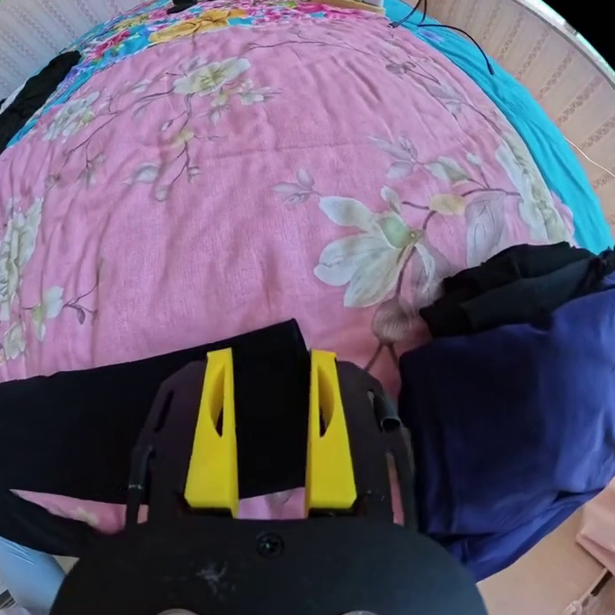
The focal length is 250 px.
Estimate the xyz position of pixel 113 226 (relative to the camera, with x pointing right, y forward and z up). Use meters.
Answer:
(-0.196, 0.203, 0.095)

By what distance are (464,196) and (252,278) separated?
0.752 ft

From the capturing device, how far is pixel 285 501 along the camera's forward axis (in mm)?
166

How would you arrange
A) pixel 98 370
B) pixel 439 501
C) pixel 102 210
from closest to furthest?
pixel 439 501
pixel 98 370
pixel 102 210

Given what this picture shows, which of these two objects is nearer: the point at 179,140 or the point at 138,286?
the point at 138,286

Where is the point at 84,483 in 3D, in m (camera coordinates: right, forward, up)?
(-0.222, 0.136, -0.169)

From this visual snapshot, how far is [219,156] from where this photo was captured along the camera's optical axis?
227 mm

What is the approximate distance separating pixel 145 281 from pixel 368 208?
0.210 meters

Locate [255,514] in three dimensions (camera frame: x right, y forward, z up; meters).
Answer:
(-0.039, 0.160, -0.176)

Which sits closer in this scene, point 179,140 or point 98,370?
point 98,370

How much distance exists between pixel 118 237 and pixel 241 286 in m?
0.146

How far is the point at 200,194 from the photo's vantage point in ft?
0.706

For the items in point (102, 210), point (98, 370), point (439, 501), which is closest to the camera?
point (439, 501)

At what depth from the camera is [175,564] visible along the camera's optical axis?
0.089 feet

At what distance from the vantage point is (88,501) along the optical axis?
0.462 ft

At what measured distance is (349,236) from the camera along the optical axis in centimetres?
21.0

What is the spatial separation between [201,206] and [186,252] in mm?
49

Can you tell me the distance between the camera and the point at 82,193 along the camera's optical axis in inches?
8.41

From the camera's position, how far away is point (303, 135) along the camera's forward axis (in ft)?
0.778

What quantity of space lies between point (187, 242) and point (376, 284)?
16.6cm

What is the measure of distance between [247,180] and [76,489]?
36.8cm

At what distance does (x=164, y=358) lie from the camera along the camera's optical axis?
173 millimetres

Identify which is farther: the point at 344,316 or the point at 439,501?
the point at 344,316
